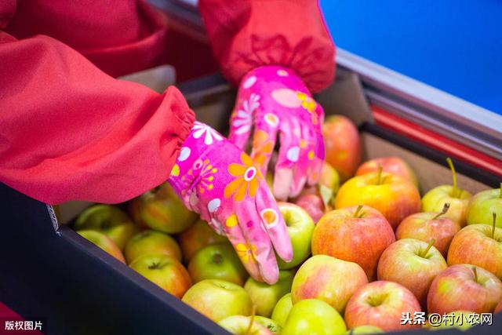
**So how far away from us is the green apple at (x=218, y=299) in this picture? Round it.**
82 cm

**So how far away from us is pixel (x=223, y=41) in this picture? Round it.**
103 cm

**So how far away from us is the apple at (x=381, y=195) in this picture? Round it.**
91 cm

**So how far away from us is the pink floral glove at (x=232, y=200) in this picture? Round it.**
82 cm

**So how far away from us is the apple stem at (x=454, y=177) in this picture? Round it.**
92 cm

